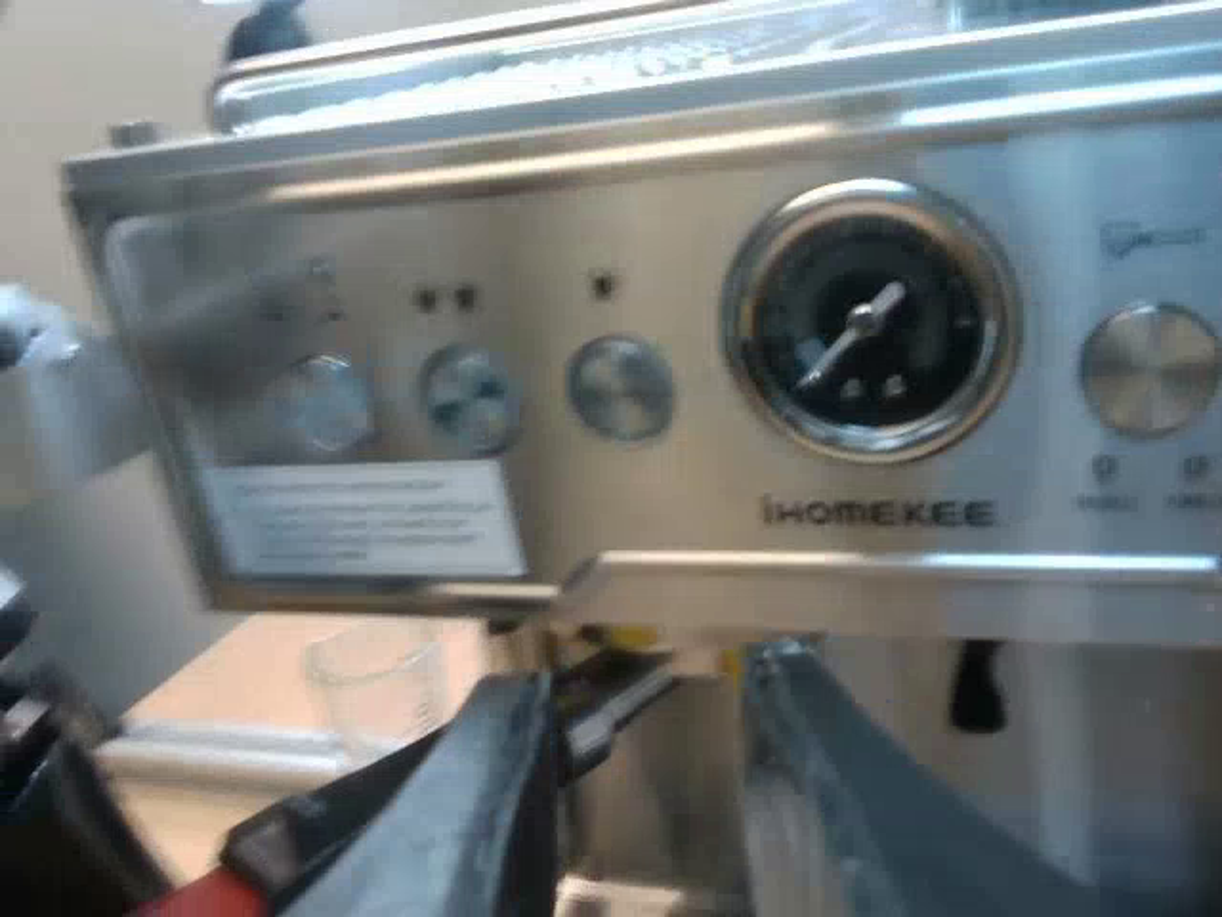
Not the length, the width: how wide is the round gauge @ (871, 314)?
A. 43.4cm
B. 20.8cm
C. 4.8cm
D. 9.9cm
C
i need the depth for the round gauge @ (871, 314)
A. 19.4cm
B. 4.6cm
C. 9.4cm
A
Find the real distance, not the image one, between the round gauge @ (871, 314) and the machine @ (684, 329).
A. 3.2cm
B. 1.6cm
A
